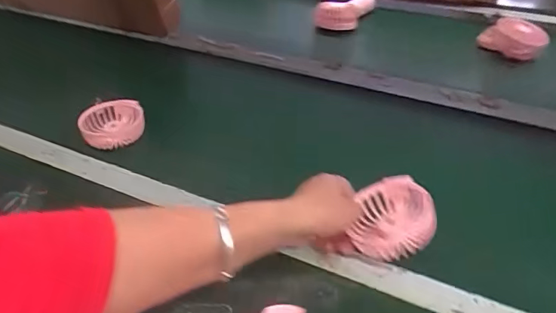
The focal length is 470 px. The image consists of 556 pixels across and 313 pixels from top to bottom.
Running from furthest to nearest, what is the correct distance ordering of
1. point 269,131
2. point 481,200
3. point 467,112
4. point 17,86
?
point 17,86, point 269,131, point 481,200, point 467,112

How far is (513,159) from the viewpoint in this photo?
761mm

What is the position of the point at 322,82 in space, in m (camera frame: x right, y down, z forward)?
(0.077, -0.130, 0.826)

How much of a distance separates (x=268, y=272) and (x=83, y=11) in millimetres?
696

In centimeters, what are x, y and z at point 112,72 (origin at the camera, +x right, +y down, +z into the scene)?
(-36.1, -18.4, 103.1)

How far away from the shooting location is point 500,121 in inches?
28.48

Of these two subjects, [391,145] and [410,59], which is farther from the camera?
[410,59]

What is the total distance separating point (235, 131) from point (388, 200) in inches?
20.44

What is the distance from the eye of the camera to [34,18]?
3.449ft

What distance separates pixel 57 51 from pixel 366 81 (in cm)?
71.2

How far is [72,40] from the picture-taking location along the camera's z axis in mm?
1039

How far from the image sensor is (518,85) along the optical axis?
891 millimetres

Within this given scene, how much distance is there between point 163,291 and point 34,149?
1.261 ft

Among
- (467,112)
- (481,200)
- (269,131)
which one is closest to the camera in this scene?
(467,112)

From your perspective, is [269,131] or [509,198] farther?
[269,131]

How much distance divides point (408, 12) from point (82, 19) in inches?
27.13

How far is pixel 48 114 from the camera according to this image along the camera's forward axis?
3.819 feet

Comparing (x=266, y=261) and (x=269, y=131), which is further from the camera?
(x=269, y=131)

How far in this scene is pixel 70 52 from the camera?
3.456 feet

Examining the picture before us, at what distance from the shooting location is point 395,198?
52.2 cm

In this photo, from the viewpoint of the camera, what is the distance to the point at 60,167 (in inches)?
24.45

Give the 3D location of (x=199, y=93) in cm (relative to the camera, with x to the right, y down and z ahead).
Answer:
(-16.0, -12.8, 96.3)

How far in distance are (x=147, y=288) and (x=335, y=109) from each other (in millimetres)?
544
